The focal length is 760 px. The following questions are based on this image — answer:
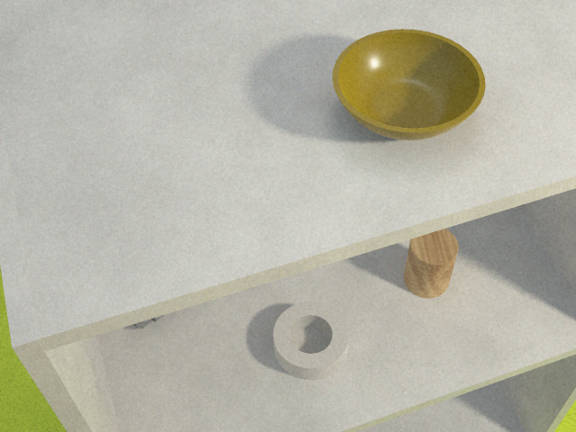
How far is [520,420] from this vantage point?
0.768m

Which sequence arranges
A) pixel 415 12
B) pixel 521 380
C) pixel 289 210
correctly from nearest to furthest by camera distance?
pixel 289 210, pixel 415 12, pixel 521 380

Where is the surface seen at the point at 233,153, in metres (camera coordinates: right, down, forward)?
(-0.028, -0.032, 0.386)

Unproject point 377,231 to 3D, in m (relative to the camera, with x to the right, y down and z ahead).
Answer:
(0.042, 0.007, 0.354)

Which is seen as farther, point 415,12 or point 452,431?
point 452,431

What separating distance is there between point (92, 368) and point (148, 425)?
77mm

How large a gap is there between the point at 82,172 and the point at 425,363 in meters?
0.304

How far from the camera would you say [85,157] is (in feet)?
1.266

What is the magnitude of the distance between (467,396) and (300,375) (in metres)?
0.303

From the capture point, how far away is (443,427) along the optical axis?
2.520ft

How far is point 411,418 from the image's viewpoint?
0.775 meters

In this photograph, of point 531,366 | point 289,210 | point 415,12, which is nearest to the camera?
point 289,210

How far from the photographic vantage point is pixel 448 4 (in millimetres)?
457

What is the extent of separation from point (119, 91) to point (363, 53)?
5.31 inches

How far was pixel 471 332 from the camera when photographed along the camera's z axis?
577 millimetres

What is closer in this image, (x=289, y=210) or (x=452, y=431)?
(x=289, y=210)

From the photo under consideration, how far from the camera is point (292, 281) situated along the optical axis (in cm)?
60.8

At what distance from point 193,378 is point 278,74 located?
0.821 feet

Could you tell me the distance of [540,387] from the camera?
703mm

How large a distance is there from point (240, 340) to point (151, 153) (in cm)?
23.1

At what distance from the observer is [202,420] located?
538 mm

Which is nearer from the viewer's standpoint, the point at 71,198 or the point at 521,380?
the point at 71,198

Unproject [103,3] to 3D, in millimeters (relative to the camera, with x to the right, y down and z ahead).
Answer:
(-113, -131, 464)
